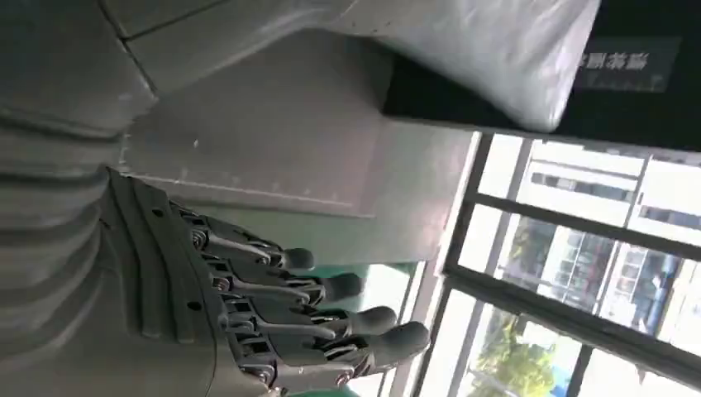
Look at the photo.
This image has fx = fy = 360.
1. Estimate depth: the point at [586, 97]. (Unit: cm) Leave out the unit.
30.8
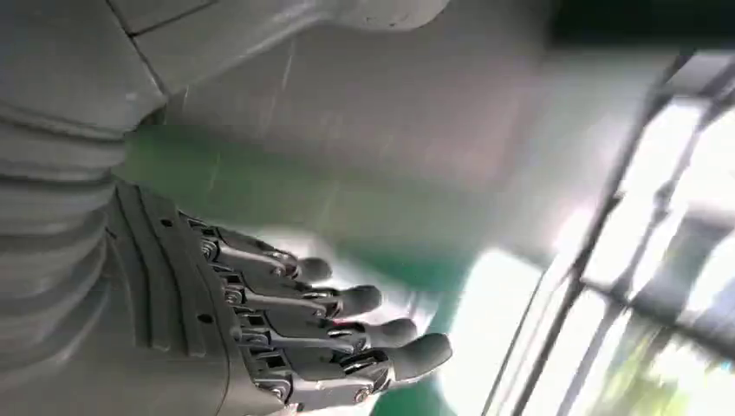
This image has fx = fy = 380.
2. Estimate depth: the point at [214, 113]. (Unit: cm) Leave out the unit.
20.1
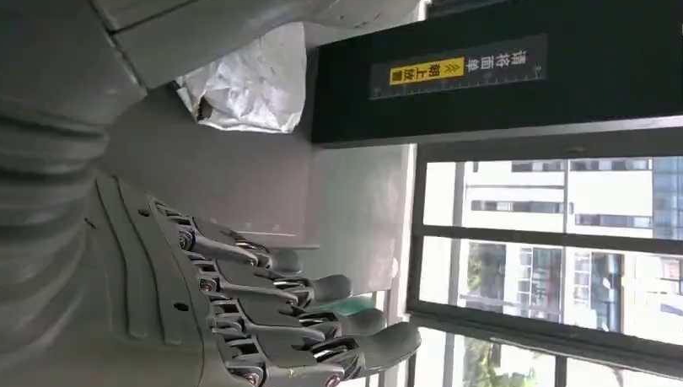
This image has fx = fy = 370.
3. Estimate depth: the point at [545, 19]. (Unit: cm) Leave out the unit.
33.3
